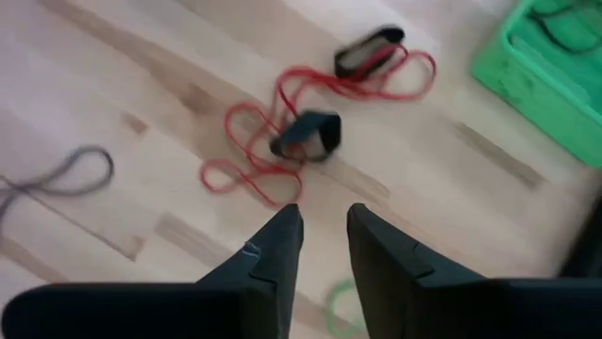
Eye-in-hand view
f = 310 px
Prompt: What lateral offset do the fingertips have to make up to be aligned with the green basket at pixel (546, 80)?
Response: Right: 14.1 centimeters

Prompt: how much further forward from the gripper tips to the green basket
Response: 9.6 centimeters

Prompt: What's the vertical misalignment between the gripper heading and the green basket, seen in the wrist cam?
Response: Up: 4.0 centimeters

